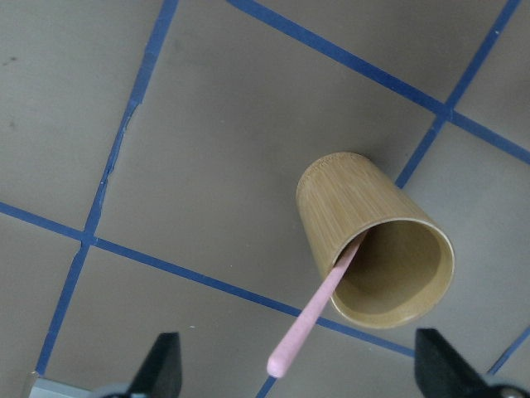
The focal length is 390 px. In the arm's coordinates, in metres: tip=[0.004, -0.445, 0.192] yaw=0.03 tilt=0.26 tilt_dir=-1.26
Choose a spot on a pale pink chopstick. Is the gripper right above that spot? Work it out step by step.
Pale pink chopstick: at (282, 356)
Spot straight below the gripper: (295, 337)
Offset right in the image ≈ -0.006 m
Offset up in the image ≈ 0.001 m
Image right, in the arm's axes = (cos(yaw), sin(yaw)) = (cos(0.03), sin(0.03)) = (1.000, 0.030)
Image up, in the arm's axes = (-sin(yaw), cos(yaw)) = (-0.030, 1.000)
Move = offset right × image right + offset up × image up = -0.006 × (1.000, 0.030) + 0.001 × (-0.030, 1.000) = (-0.006, 0.001) m
New position = tip + move = (0.004, -0.445) + (-0.006, 0.001) = (-0.002, -0.444) m
Distance to move = √((-0.006)² + 0.001²) = 0.006 m
Lined up (within 0.02 m)? 0.006 < 0.02, so yes
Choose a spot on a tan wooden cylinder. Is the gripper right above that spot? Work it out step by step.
Tan wooden cylinder: at (398, 277)
Spot straight below the gripper: (295, 337)
Offset right in the image ≈ 0.090 m
Offset up in the image ≈ -0.040 m, ignoring height (the point only appears above the landing spot because of the viewpoint)
Image right, in the arm's axes = (cos(yaw), sin(yaw)) = (cos(0.03), sin(0.03)) = (1.000, 0.030)
Image up, in the arm's axes = (-sin(yaw), cos(yaw)) = (-0.030, 1.000)
Move = offset right × image right + offset up × image up = 0.090 × (1.000, 0.030) + (-0.040) × (-0.030, 1.000) = (0.091, -0.037) m
New position = tip + move = (0.004, -0.445) + (0.091, -0.037) = (0.095, -0.482) m
Distance to move = √(0.091² + (-0.037)²) = 0.098 m
Lined up (within 0.02 m)? 0.098 ≥ 0.02, so no
